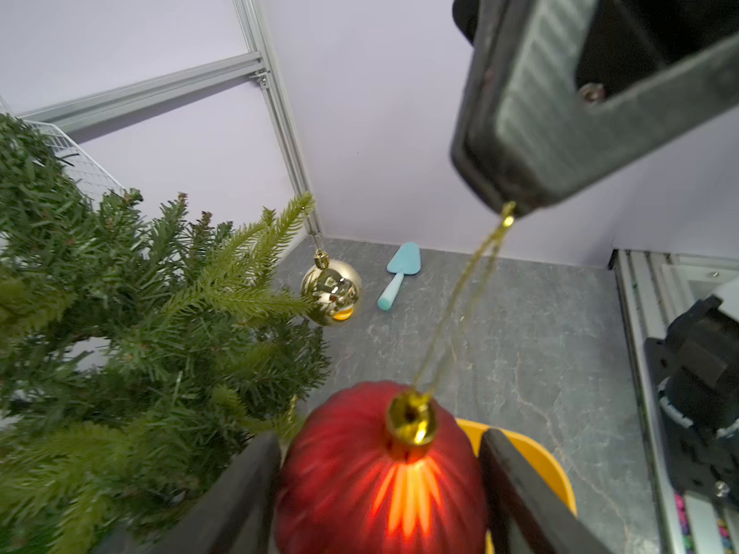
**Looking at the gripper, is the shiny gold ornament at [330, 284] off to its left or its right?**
left

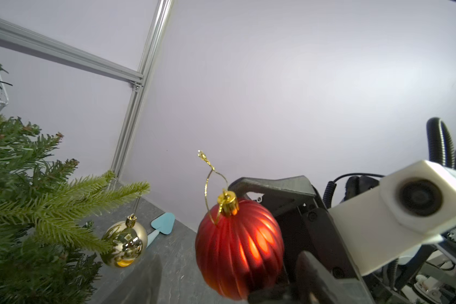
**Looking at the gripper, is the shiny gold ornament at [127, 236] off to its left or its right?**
left

